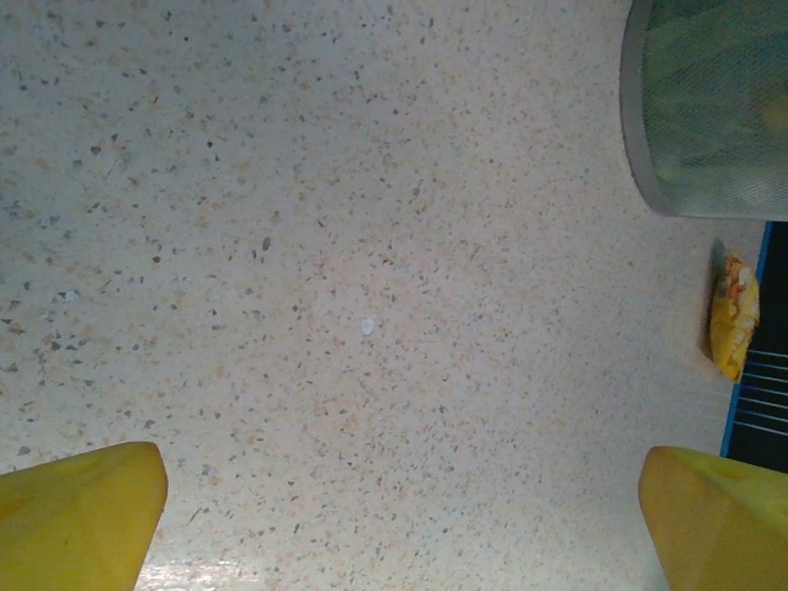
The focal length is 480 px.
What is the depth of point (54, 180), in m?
0.14
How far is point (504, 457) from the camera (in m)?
0.31
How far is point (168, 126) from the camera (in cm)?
16.2
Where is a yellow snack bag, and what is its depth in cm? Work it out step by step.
Location: (734, 304)
Opposite edges: (717, 367), (748, 267)
Span in pixels = sqrt((748 - 717)^2 + (367 - 267)^2) = 105 px
Actual span: about 11.8 cm
Distance from the camera = focal length * actual span / span in pixels = 480 * 11.8 / 105 = 53.9 cm
